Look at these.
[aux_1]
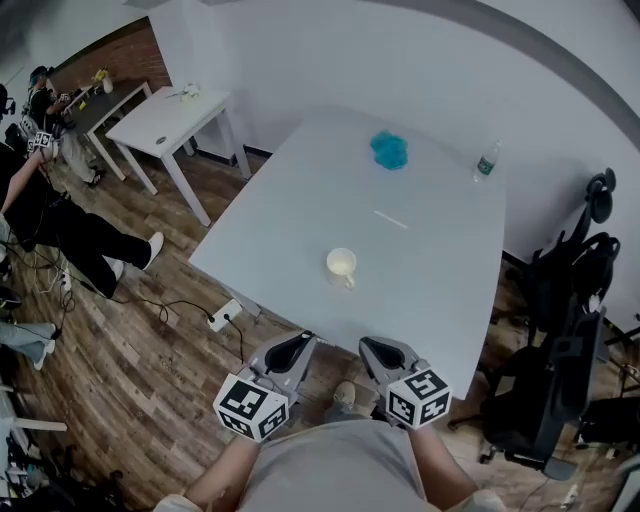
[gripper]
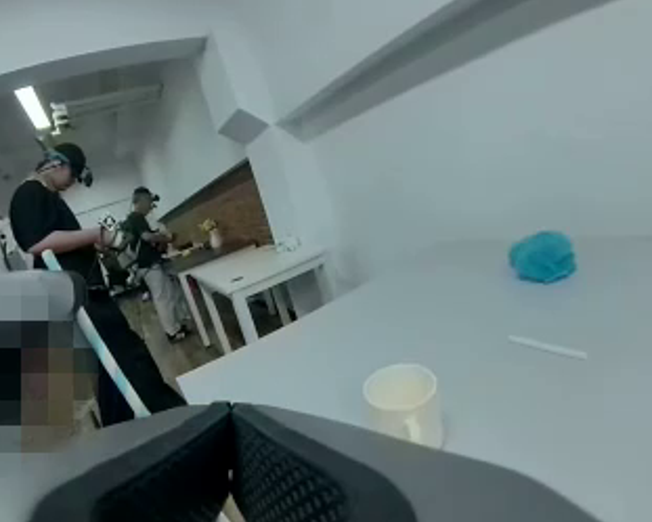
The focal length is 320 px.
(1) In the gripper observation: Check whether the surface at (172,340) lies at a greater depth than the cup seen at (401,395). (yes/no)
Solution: Yes
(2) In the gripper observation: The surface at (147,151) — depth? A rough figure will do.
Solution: Around 4.7 m
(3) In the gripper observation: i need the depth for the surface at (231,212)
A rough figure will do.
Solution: Around 3.1 m
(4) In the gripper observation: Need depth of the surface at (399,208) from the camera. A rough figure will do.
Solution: Around 1.5 m
